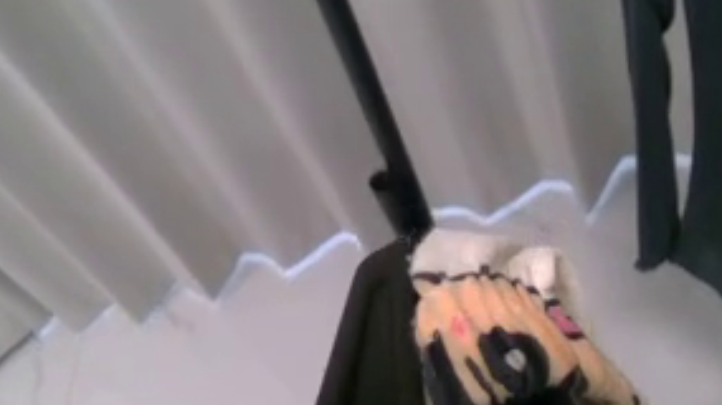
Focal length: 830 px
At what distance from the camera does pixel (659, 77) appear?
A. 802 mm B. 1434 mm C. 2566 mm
A. 802 mm
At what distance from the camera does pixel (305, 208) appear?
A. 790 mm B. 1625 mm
B. 1625 mm
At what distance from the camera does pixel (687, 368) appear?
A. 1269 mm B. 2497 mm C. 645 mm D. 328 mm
A. 1269 mm
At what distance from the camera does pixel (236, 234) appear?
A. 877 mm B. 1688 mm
B. 1688 mm
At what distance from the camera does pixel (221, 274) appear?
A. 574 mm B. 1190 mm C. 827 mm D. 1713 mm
D. 1713 mm
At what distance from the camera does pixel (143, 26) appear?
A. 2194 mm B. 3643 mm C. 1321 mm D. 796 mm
C. 1321 mm
